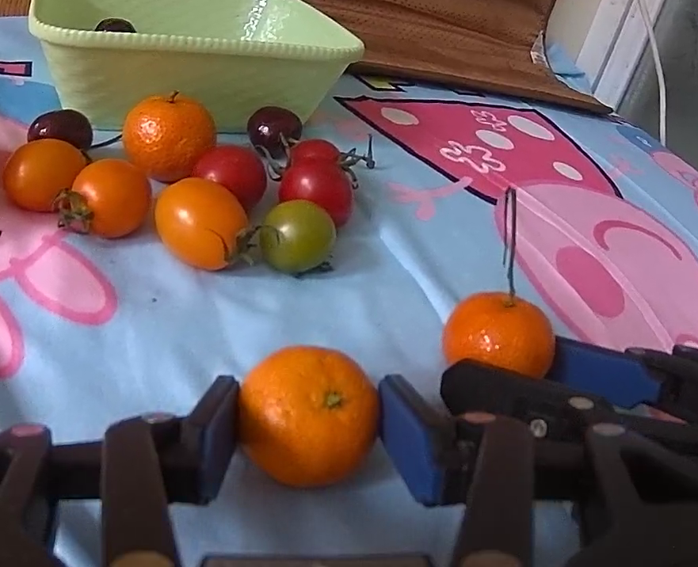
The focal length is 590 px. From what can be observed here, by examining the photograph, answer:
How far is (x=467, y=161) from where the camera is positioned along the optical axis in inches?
13.60

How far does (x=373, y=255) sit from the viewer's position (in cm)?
24.4

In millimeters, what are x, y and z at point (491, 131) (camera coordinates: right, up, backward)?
(104, 109, -409)

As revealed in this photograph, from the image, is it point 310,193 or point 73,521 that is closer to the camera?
point 73,521

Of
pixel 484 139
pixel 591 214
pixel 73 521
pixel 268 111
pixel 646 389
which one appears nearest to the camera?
pixel 73 521

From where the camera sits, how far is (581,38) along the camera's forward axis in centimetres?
72.3

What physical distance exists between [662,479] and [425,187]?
238mm

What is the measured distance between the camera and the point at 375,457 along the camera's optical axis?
0.555 feet

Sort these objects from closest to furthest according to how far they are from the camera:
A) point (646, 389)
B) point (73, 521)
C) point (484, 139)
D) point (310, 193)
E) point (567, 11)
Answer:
point (73, 521), point (646, 389), point (310, 193), point (484, 139), point (567, 11)

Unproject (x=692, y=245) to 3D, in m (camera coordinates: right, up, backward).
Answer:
(0.241, 0.024, -0.364)

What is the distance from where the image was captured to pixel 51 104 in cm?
27.4

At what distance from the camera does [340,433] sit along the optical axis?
5.20 inches

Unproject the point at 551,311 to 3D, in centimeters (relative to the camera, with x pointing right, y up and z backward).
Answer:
(9.0, -1.3, -25.1)

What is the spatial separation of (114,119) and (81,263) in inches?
4.11

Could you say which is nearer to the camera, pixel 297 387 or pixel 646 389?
pixel 297 387

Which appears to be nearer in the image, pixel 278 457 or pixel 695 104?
pixel 278 457

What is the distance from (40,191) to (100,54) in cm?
7.5

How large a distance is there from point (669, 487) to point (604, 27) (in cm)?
77.9

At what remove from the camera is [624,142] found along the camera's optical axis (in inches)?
20.23

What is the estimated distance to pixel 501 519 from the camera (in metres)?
0.07

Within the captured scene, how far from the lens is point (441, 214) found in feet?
0.94

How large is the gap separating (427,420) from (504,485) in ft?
0.12

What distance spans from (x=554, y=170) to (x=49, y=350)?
333mm
